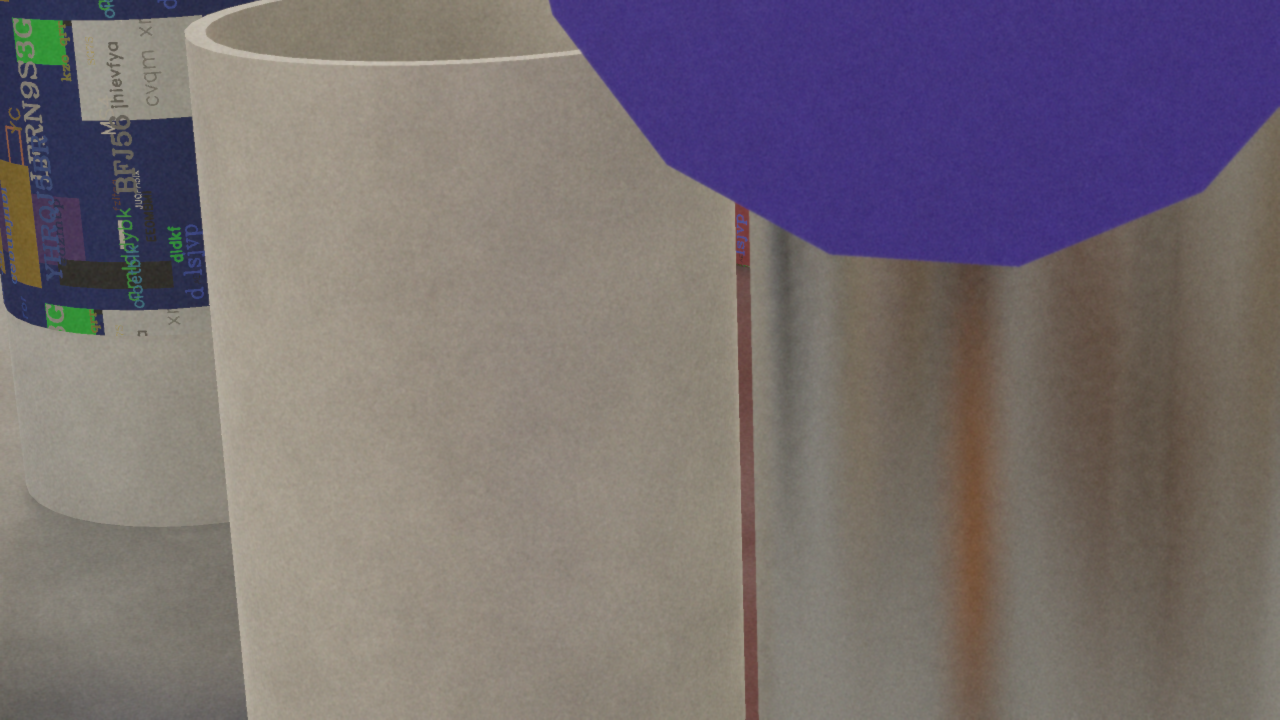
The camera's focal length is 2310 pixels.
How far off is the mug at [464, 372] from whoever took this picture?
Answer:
12.5 inches
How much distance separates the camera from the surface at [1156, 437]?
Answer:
7.2 inches
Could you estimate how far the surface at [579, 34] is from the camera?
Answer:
6.9 inches
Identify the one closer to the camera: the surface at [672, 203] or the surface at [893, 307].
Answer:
The surface at [893, 307]
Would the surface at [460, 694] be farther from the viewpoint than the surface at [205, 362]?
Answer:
No
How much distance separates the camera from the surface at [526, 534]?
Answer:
12.8 inches
